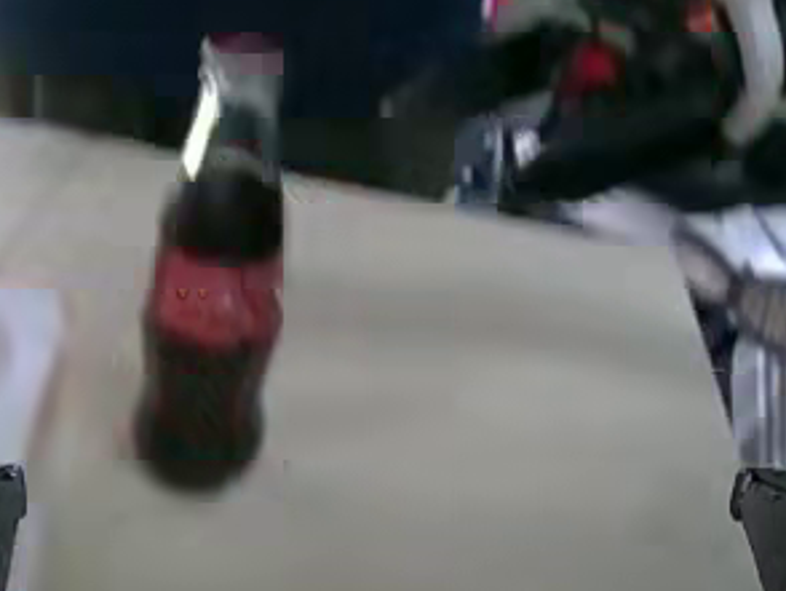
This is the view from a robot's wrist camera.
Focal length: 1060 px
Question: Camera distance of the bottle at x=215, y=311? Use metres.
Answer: Estimated at 0.385 metres.

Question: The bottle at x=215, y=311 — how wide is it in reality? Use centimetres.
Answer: It measures about 4.5 centimetres.

